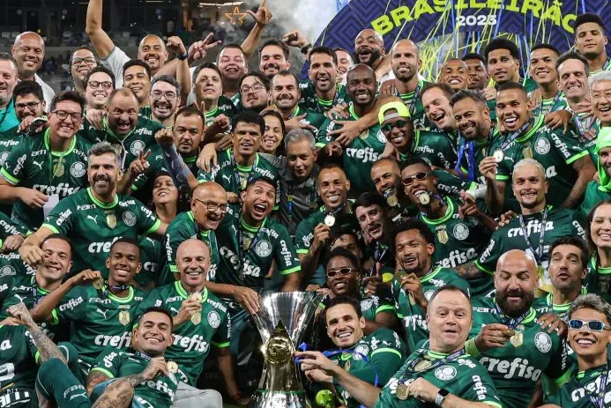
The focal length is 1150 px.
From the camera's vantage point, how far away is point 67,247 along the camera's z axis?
604 centimetres

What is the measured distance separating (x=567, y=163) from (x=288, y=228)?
1770mm

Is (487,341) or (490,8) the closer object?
(487,341)

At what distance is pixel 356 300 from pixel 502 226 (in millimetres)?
913

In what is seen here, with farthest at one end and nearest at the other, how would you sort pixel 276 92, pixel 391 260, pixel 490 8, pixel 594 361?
1. pixel 490 8
2. pixel 276 92
3. pixel 391 260
4. pixel 594 361

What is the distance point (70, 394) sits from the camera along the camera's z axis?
5.09m

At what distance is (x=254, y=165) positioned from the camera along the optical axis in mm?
7201

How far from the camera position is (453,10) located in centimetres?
1186

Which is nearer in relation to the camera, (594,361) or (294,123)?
(594,361)

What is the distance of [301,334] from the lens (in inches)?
257

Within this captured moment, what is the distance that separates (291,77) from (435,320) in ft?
11.2

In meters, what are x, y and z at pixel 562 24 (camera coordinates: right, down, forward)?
(2.56, -1.79, 11.47)

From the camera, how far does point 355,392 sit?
5.16 m

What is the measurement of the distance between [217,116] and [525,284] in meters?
3.18

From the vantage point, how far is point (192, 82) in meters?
8.76

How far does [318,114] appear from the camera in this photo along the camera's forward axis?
785 centimetres

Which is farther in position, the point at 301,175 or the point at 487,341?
the point at 301,175

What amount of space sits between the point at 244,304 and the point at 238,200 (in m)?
0.69

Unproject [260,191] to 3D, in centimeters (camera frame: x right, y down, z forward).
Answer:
(-27, -7, 680)

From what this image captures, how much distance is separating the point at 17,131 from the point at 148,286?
1366mm

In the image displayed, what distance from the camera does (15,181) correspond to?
275 inches

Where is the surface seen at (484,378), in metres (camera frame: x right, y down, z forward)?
(0.74, 0.72, 4.75)

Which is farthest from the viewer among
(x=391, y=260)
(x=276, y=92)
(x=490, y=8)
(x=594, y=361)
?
(x=490, y=8)
